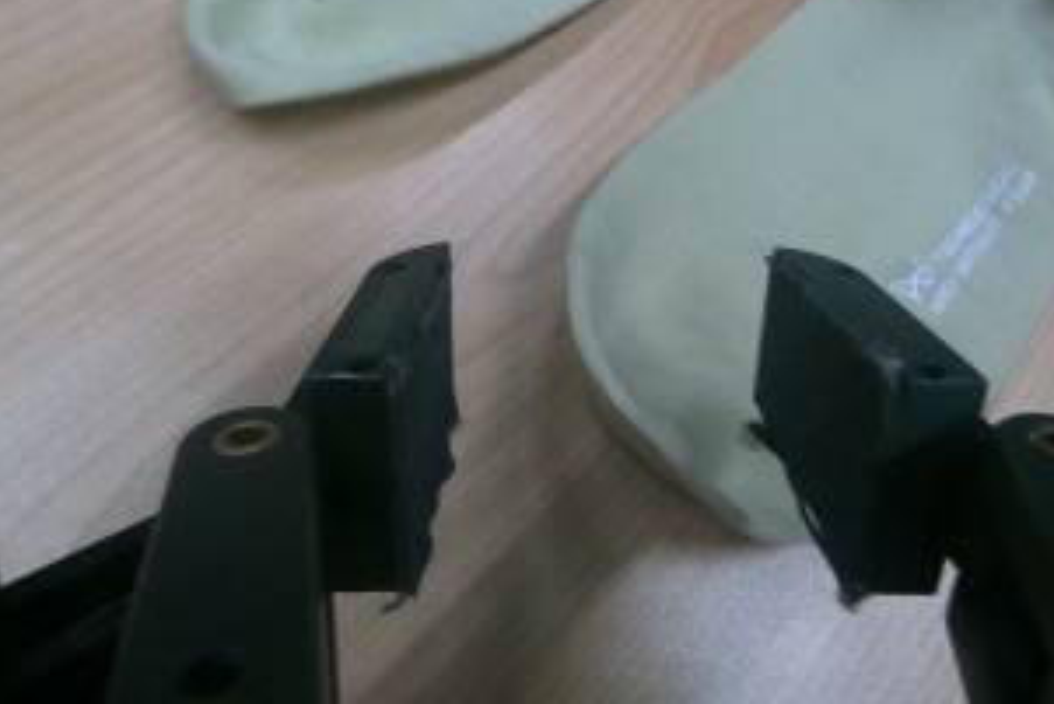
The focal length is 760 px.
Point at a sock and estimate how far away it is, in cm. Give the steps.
Position in the image: (912, 141)
Endpoints: (725, 76), (1022, 348)
Apparent size = sqrt((1022 - 725)^2 + (348 - 76)^2) = 403 px
True size: about 7.9 cm
Distance = focal length * true size / apparent size = 760 * 7.9 / 403 = 14.9 cm
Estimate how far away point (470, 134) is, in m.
0.146
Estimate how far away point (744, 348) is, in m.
0.128
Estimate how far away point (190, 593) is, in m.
0.052
